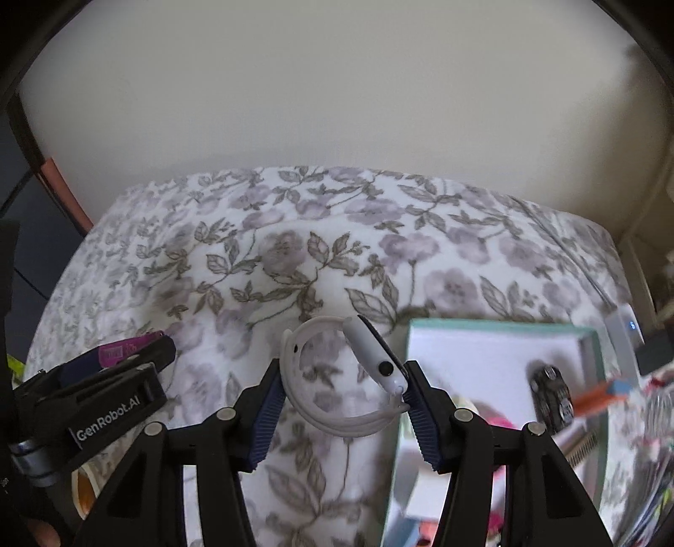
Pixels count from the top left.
Pixel 238,192 is how far from the camera?
A. 403 millimeters
B. 614 millimeters
A.
From this vantage point, how far off is pixel 230,126?
A. 384 millimeters
B. 650 millimeters
A.
Using depth, how far is pixel 327,290 from pixel 238,192?
A. 272 millimeters
B. 187 millimeters
C. 396 millimeters
D. 576 millimeters
A.
Next, the distance between pixel 230,126 and pixel 280,216.
A. 248 millimeters
B. 454 millimeters
A.
Estimate the real-world distance between pixel 140,234 and pixel 322,375.
A. 468 millimeters
B. 905 millimeters
A.
How far into the scene is pixel 280,216, counting from the camera?
A. 352 millimeters
B. 239 millimeters
A.
Need depth of pixel 322,375 from the camera.
A. 106 millimeters
B. 232 millimeters
B.
